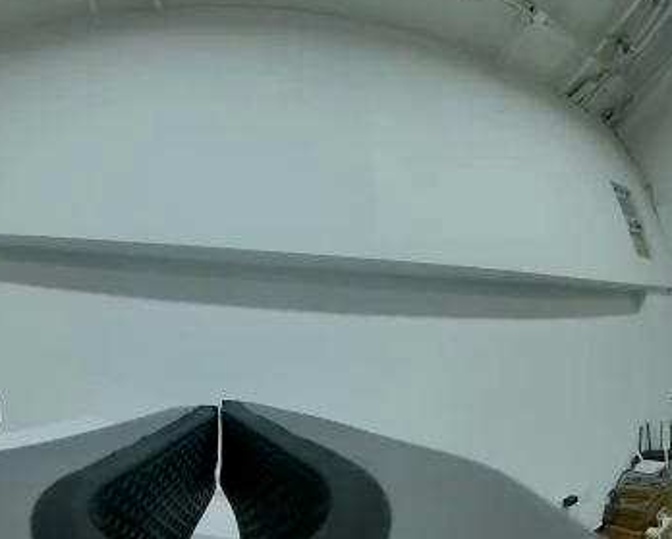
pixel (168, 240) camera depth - 786 mm
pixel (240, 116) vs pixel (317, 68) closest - pixel (240, 116)
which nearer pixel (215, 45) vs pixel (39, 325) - pixel (39, 325)
